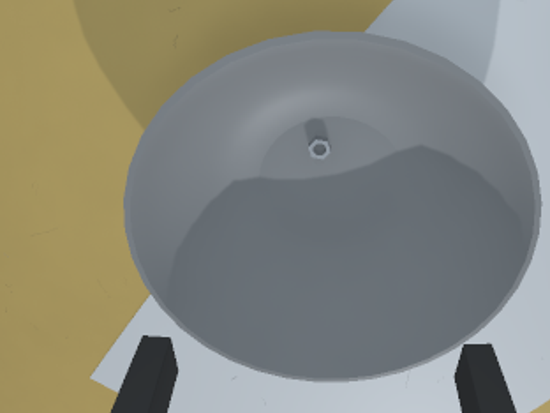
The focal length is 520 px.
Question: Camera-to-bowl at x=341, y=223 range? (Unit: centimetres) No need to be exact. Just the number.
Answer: 27

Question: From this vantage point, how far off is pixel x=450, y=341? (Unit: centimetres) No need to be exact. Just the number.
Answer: 25

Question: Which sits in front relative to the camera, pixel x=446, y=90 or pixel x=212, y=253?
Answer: pixel x=446, y=90

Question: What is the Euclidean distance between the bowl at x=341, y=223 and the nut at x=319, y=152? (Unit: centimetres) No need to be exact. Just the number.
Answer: 4

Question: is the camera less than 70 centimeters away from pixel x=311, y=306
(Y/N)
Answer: Y

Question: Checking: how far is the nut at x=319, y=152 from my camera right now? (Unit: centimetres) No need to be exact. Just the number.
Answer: 25

